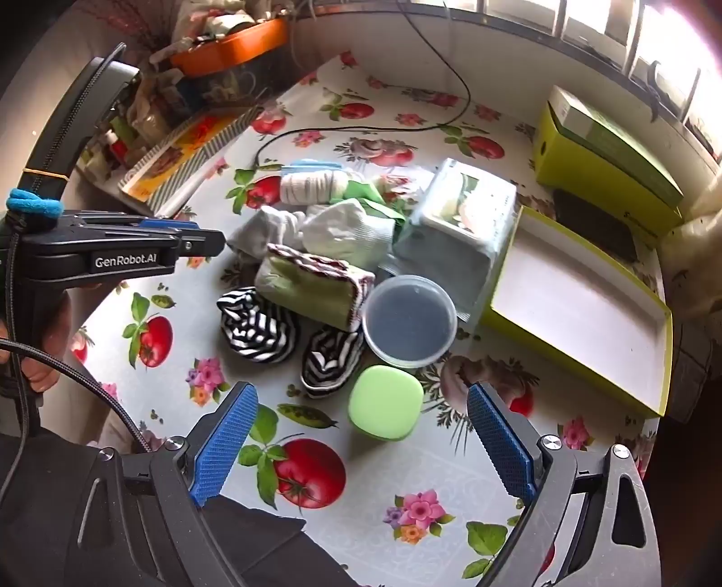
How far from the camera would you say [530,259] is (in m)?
0.278

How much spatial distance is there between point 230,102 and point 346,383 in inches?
27.09

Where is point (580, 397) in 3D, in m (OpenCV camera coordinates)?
(0.230, 0.095, 0.212)

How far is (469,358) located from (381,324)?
101 millimetres

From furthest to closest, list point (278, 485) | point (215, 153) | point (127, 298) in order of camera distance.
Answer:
point (215, 153), point (127, 298), point (278, 485)

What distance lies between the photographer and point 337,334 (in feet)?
0.790

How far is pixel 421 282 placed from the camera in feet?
0.695

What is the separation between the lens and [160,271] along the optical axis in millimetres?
110

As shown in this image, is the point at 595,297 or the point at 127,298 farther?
the point at 127,298

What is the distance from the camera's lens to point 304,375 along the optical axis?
23.7cm

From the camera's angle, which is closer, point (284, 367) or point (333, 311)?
point (333, 311)

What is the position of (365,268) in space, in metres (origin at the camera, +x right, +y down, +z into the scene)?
(0.005, -0.036, 0.261)

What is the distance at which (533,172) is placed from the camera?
1.125ft

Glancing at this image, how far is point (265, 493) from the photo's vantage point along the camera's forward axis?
8.15 inches

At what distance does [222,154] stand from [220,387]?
44.0cm

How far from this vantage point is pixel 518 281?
268 millimetres

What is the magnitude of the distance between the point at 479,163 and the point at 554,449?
406 millimetres

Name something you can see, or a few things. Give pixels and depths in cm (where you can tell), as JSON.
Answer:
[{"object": "green lidded box", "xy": [385, 402], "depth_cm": 17.8}, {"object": "empty tray", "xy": [581, 312], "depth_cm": 24.5}, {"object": "clear round tub", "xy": [410, 319]}]
